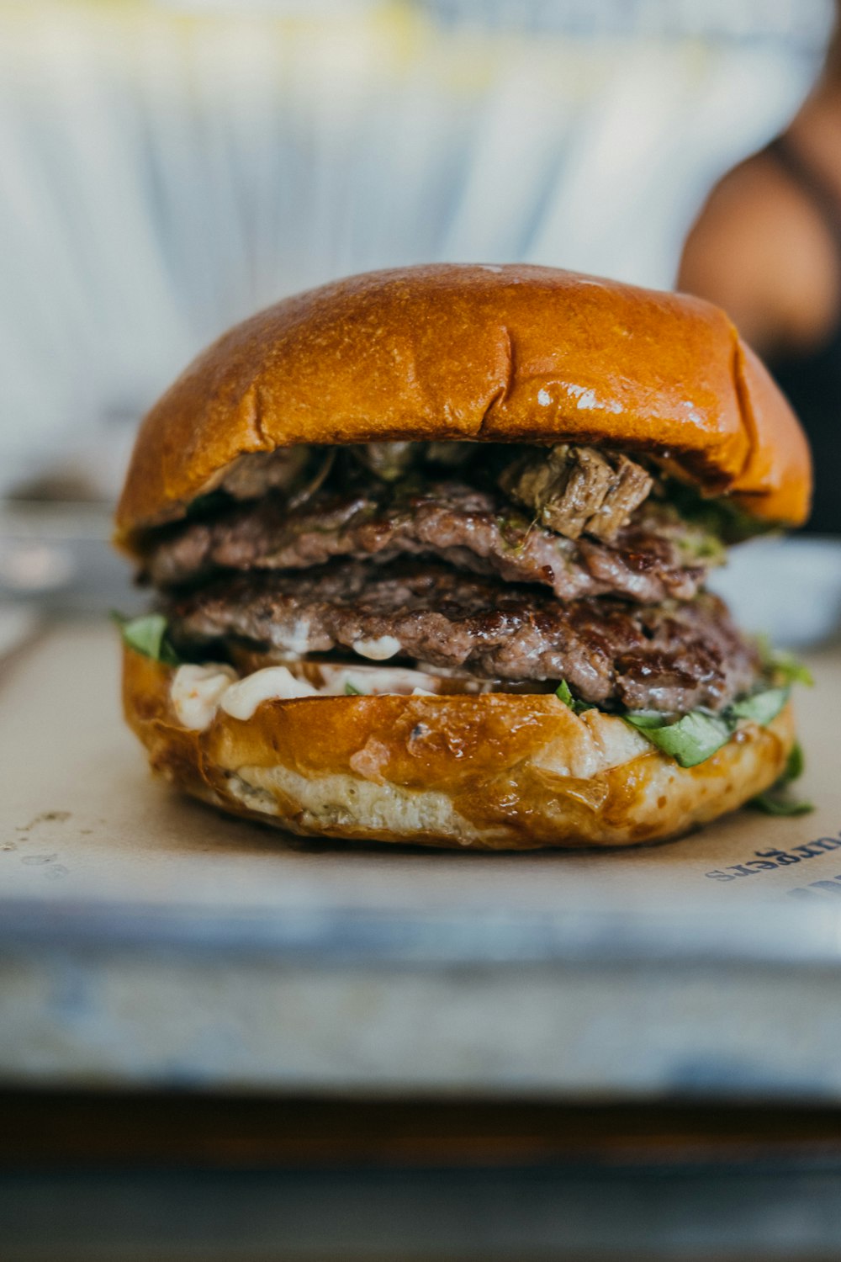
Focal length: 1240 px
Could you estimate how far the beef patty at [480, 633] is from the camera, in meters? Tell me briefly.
Roughly 0.205 m.

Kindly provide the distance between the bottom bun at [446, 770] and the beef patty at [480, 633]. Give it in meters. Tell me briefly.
Best guess: 0.024 m.

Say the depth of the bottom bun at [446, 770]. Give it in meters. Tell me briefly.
0.196 m.

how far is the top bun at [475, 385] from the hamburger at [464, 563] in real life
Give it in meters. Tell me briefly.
Roughly 0.036 m.

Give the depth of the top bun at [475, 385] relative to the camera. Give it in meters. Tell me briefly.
Estimated at 0.192 m.

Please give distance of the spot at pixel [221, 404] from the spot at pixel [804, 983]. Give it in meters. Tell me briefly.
My estimate is 0.127 m.

